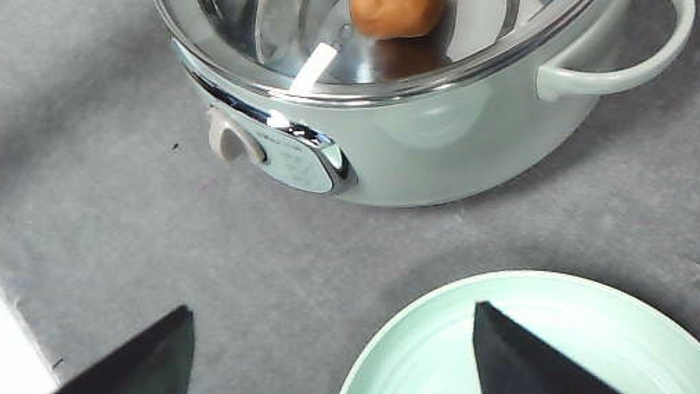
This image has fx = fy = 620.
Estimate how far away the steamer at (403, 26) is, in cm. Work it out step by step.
True size: about 23.2 cm
Opposite edges: (166, 26), (692, 26)
Size in the image = 692 - 166 = 526 px
Depth = focal length * true size / size in the image = 620 * 23.2 / 526 = 27.3 cm
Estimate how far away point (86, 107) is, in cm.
47.9
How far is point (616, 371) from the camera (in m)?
0.313
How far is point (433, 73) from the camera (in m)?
0.258
